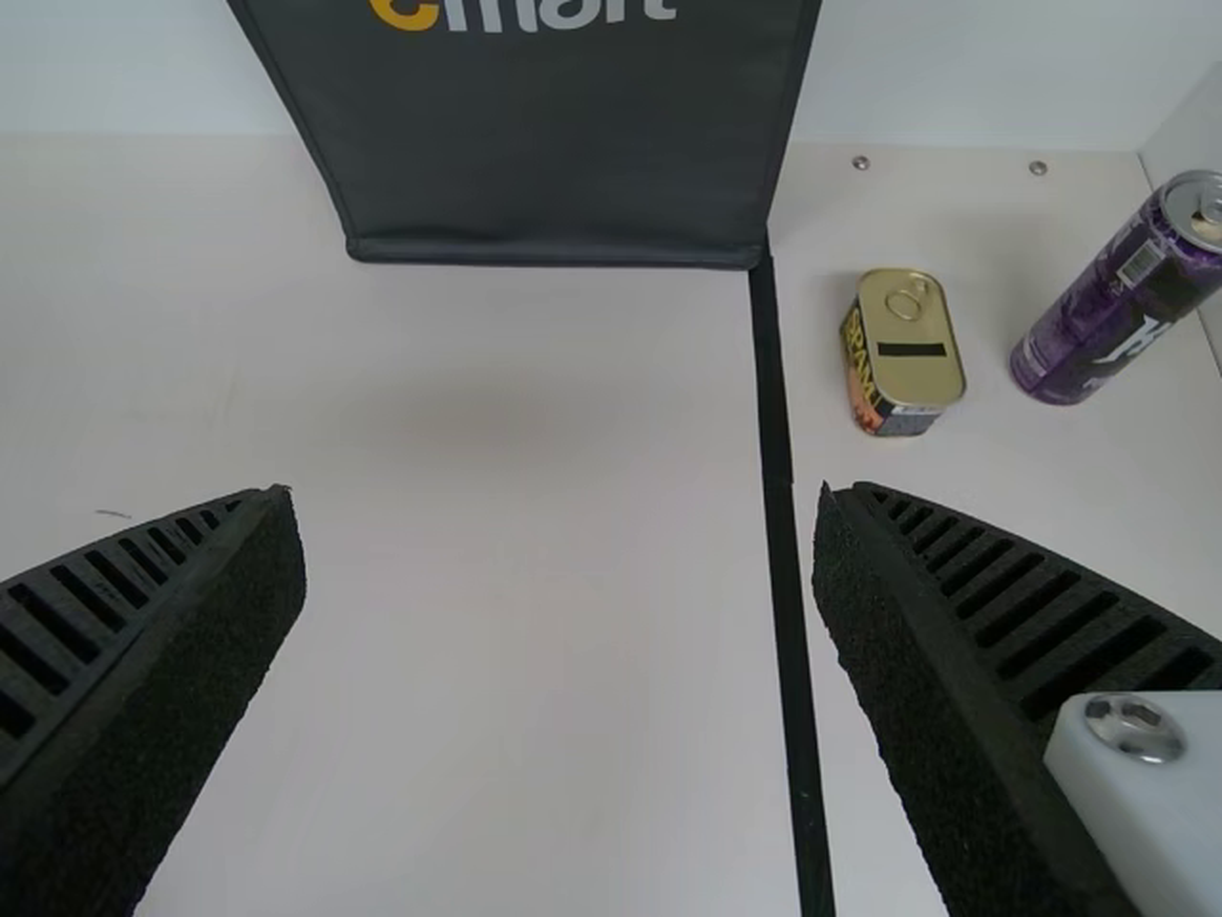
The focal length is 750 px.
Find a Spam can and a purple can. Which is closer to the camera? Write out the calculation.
Spam can: pixel (898, 335), depth: about 46.9 cm
Purple can: pixel (1156, 272), depth: about 37.9 cm
Depths: 37.9 < 46.9
Answer: purple can
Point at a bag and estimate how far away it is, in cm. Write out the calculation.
Position in the image: (482, 132)
Edge pixels: (302, 133), (787, 133)
Apparent size = 787 - 302 = 485 px
Physical size: about 29.2 cm
Depth = focal length * physical size / apparent size = 750 * 29.2 / 485 = 45.2 cm
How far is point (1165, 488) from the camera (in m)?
0.48
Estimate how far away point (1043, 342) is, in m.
0.47
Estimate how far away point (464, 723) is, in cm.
41.2
